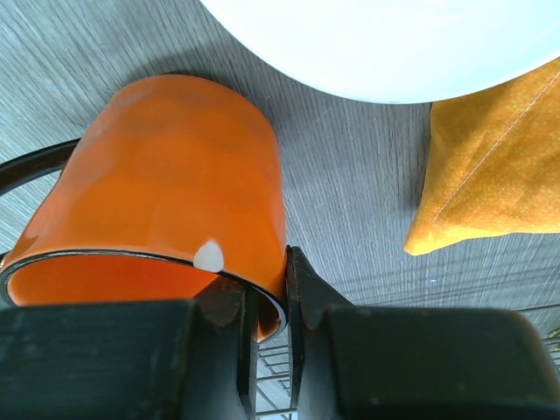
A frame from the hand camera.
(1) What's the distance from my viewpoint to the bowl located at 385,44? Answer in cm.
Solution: Its depth is about 8.8 centimeters.
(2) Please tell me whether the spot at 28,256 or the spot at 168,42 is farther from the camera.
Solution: The spot at 168,42 is farther.
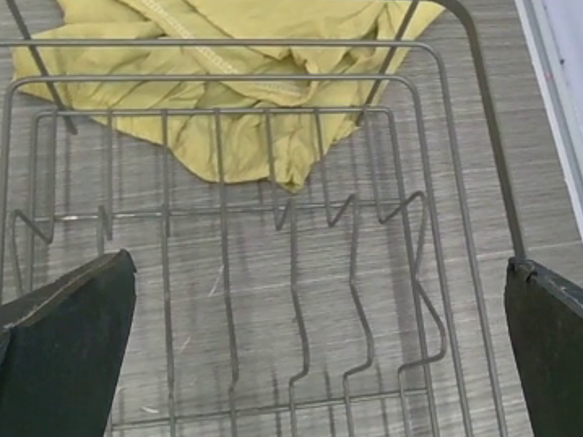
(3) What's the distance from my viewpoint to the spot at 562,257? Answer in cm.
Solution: Its depth is about 40.0 centimeters.
